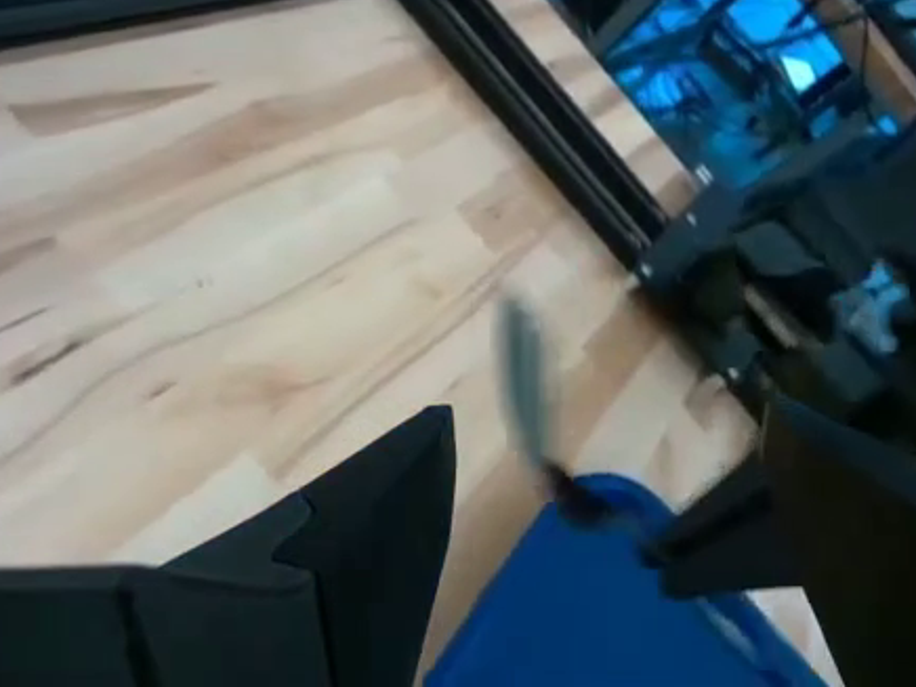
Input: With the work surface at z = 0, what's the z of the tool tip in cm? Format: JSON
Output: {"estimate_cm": 24.7}
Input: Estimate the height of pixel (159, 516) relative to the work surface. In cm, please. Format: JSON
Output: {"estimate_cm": 0.0}
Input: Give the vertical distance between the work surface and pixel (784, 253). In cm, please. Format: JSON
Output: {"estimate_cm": 22.0}
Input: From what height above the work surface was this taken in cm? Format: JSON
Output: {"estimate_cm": 32.4}
